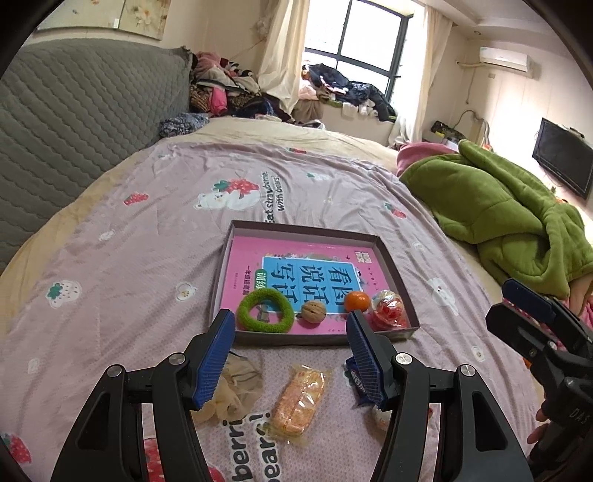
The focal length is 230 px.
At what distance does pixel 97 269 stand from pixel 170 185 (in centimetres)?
30.9

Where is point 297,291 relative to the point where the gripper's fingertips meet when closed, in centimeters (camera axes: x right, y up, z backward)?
(0.7, -2.3, -22.4)

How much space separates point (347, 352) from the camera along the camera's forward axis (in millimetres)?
286

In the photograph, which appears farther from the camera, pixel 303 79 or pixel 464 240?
pixel 303 79

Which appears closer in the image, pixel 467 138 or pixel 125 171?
pixel 125 171

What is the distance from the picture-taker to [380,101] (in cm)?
225.2

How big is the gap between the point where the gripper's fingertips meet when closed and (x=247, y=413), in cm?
15.9

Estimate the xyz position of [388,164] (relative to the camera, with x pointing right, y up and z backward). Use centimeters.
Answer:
(51.1, 48.2, -107.9)

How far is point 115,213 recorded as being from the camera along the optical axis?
1.314ft

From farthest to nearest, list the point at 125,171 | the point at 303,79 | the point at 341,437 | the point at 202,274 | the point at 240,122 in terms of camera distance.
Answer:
1. the point at 303,79
2. the point at 240,122
3. the point at 125,171
4. the point at 202,274
5. the point at 341,437

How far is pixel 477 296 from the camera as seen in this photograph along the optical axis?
0.398m

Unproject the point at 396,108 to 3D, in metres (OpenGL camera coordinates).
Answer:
(1.457, 2.065, -2.520)

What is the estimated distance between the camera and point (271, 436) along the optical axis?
7.48 inches

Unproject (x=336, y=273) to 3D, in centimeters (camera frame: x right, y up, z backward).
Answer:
(7.6, -3.4, -40.0)

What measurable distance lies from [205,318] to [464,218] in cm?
76.2

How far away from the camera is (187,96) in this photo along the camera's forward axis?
3.950 feet

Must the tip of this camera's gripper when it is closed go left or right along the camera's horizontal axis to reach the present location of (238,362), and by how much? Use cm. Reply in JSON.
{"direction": "left", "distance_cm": 6.0}

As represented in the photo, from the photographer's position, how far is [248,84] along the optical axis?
62.23 inches

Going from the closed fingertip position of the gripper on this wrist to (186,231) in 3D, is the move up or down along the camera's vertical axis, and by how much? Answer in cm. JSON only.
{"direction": "up", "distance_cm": 8.0}

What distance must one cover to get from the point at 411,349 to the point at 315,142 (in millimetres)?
1110

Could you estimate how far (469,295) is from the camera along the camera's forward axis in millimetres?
400

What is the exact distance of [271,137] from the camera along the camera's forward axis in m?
1.060

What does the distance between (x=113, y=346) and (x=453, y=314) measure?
556mm

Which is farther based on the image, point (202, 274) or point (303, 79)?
point (303, 79)

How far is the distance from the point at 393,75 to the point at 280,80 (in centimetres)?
199.0

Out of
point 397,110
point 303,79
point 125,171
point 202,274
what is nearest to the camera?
point 202,274

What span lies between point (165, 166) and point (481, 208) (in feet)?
3.231
